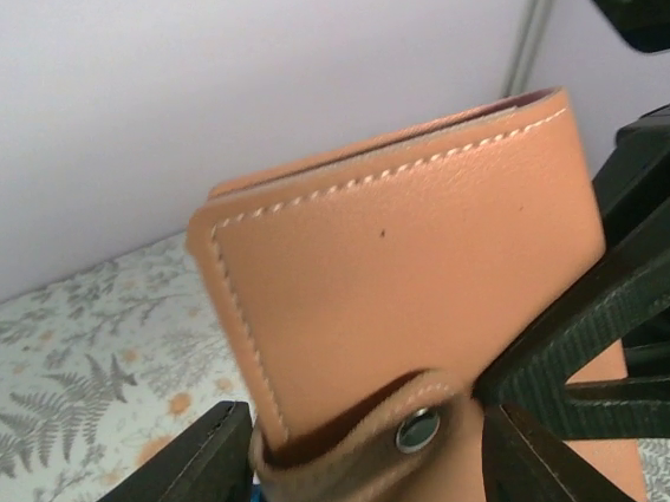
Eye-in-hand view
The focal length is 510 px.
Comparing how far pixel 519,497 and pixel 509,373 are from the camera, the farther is pixel 509,373.
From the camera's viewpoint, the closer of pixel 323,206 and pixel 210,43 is pixel 323,206.
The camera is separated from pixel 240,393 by 0.516 m.
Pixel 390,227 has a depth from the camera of 0.090 m.
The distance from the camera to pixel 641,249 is 0.097 m.
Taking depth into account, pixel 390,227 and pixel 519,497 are 0.047 m apart.
